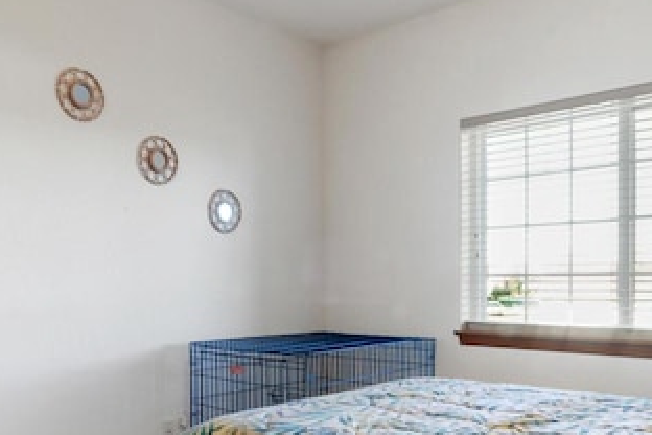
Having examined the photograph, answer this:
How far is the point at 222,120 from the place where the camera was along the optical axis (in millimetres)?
3748

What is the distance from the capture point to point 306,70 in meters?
4.37

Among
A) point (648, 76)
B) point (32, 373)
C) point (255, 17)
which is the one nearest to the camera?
point (32, 373)

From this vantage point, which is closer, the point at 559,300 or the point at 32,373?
the point at 32,373

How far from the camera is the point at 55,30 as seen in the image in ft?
9.62

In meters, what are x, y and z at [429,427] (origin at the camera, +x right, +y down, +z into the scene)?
(0.28, 0.59, 1.88)

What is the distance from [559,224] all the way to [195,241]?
1857 millimetres

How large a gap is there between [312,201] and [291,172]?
0.86 feet

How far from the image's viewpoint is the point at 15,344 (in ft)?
8.67

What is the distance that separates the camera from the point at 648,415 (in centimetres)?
213

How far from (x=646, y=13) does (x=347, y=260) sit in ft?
6.39

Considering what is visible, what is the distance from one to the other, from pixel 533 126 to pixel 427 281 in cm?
97

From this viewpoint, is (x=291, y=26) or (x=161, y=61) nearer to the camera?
(x=161, y=61)

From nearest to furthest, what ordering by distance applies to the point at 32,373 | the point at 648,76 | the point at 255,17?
the point at 32,373 < the point at 648,76 < the point at 255,17

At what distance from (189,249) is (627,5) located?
7.72ft

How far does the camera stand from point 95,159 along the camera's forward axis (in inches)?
119

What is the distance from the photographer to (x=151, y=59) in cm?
337

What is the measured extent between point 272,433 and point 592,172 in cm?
239

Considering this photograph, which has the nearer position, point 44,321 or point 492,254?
point 44,321

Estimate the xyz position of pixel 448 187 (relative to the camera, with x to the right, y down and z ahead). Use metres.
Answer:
(0.65, -0.15, 3.84)

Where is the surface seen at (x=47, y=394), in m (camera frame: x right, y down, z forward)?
(-1.24, 0.78, 2.74)

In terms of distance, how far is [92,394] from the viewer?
293 centimetres

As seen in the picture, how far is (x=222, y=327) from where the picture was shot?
363 centimetres
